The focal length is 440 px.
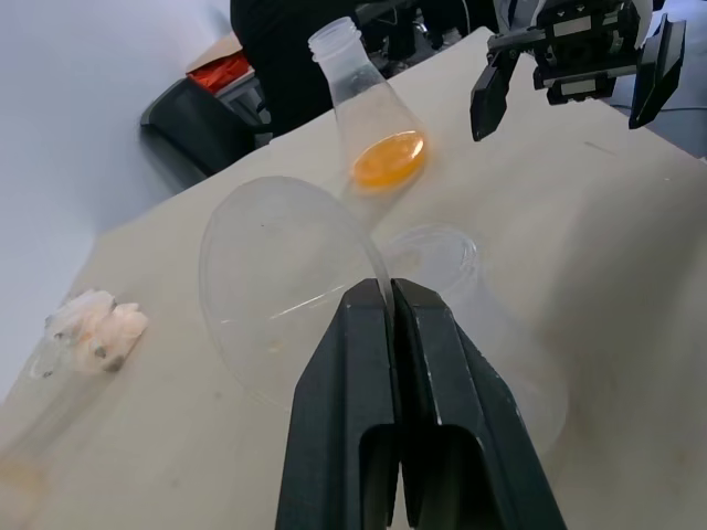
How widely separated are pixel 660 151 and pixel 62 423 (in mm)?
635

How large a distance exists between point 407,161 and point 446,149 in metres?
0.047

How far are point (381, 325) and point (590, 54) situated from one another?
264 mm

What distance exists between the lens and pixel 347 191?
52.0 centimetres

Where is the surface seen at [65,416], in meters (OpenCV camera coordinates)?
(-0.317, 0.165, 0.475)

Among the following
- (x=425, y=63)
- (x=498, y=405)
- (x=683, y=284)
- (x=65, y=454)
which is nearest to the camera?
(x=498, y=405)

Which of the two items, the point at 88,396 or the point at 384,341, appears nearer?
the point at 384,341

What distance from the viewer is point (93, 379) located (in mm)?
500

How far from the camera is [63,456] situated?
434mm

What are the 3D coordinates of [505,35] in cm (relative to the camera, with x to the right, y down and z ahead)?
(9.8, -15.0, 27.7)

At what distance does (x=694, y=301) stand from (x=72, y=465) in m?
0.530

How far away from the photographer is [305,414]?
61 millimetres

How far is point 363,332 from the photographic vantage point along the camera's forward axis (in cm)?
6.9

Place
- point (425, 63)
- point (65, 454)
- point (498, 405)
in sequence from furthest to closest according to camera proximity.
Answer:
point (425, 63) → point (65, 454) → point (498, 405)

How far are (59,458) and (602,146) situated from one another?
0.599 meters

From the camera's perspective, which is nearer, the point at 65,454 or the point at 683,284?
the point at 683,284

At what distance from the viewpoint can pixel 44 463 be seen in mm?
440

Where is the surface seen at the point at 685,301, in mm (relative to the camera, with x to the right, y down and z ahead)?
(193, 20, 249)

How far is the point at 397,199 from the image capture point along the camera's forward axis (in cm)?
46.0

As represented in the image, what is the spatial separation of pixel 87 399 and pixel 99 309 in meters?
0.104

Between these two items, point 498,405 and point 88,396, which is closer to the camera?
point 498,405

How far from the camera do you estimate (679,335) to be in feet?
0.780

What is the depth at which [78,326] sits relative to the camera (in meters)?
0.510
